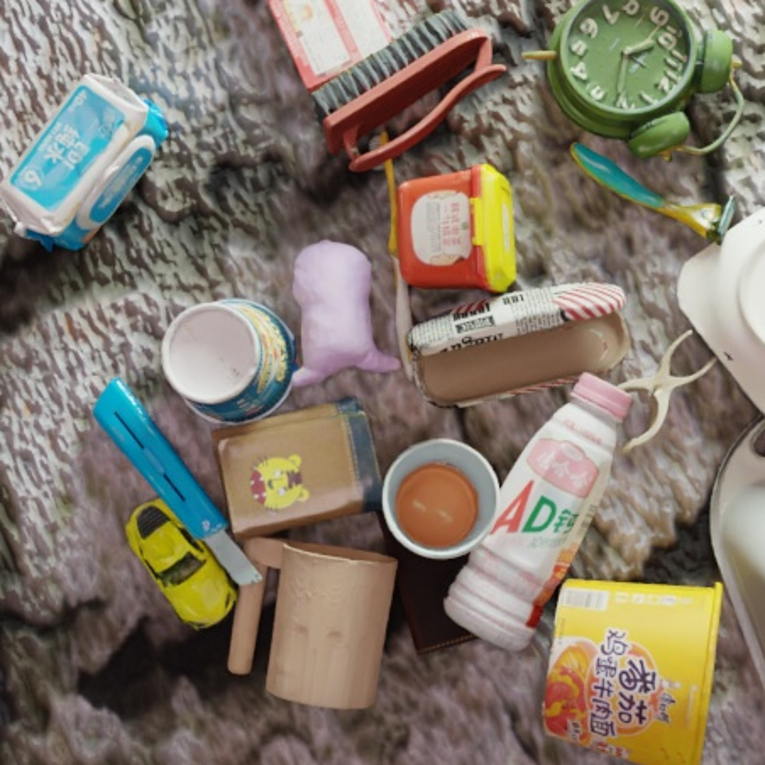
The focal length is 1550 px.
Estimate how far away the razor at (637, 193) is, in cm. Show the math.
Edges: (570, 153), (734, 215)
Actual size across the line of sight ≈ 13.1 cm
Size in pixels = √((734 − 570)² + (215 − 153)²) = 175 px
Depth = focal length × actual size / size in pixels = 1550 × 13.1 / 175 = 116.0 cm
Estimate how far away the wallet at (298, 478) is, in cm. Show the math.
Edges: (222, 486), (374, 450)
Actual size across the line of sight ≈ 11.5 cm
Size in pixels = √((374 − 222)² + (486 − 450)²) = 156 px
Depth = focal length × actual size / size in pixels = 1550 × 11.5 / 156 = 114.3 cm
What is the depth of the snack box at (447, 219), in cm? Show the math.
Edges: (481, 163), (480, 290)
Actual size across the line of sight ≈ 9.4 cm
Size in pixels = √((481 − 480)² + (290 − 163)²) = 127 px
Depth = focal length × actual size / size in pixels = 1550 × 9.4 / 127 = 114.7 cm
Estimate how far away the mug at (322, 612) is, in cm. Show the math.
Edges: (323, 544), (297, 704)
Actual size across the line of sight ≈ 11.7 cm
Size in pixels = √((323 − 297)² + (704 − 544)²) = 162 px
Depth = focal length × actual size / size in pixels = 1550 × 11.7 / 162 = 111.9 cm
